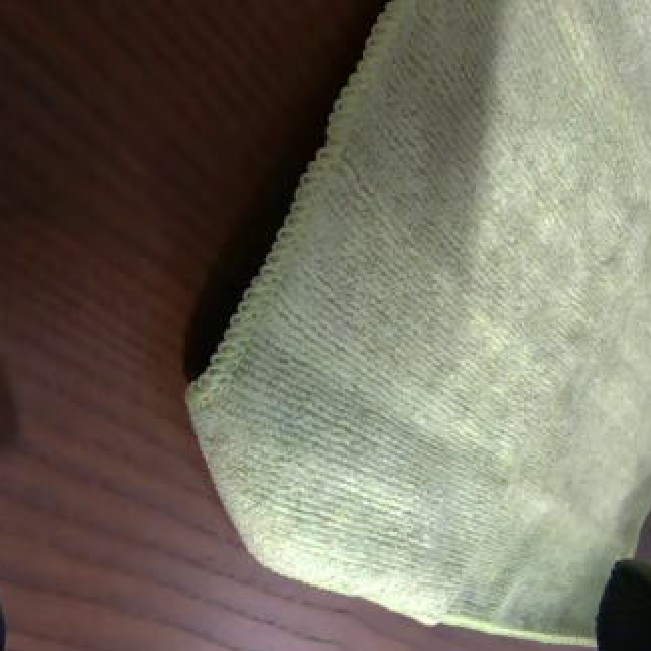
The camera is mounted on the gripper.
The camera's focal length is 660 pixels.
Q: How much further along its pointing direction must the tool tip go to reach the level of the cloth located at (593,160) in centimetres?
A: around 12.3 centimetres
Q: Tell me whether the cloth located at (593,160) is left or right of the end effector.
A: right
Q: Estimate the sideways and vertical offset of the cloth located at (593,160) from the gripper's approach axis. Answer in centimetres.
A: right by 8.9 centimetres, up by 4.3 centimetres
